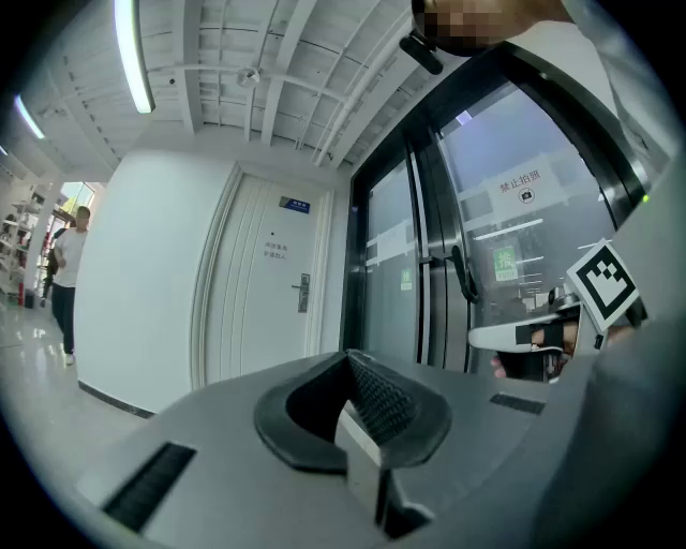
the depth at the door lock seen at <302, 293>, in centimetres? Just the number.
135.8
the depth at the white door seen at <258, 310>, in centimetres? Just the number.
117.9
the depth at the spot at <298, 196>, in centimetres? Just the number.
147.0
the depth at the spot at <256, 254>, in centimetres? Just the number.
123.4
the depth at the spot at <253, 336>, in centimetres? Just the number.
112.7
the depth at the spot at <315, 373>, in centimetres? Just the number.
7.6
